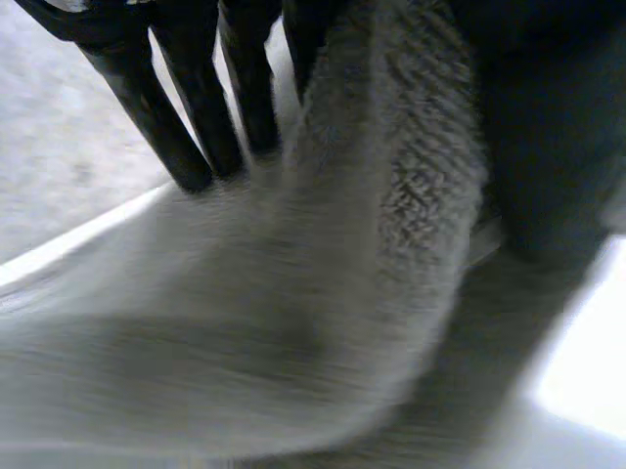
Is pixel (x=94, y=131) less than 0.4 m from the camera? No
Distance of pixel (x=8, y=149) from the lens? Round it. Answer in a sentence. I'd estimate 0.48 m.
Checking: how far is pixel (x=24, y=76) from my camera right now? Round it. Answer in a sentence. The depth is 0.49 m.
Looking at this photo, what's the depth of pixel (x=7, y=260)? Round it. Tell me briefly. Maybe 0.49 m.
Estimate the true distance between pixel (x=53, y=135) and pixel (x=8, y=149). Round it. Answer in a sentence. It's about 0.06 m.
camera to pixel (x=81, y=144) distance pls
Round it. Answer in a sentence. I'd say 0.56 m.
Give me the range from the camera to pixel (x=53, y=135). Round it. Tell me briefly. Roughly 0.53 m from the viewpoint.
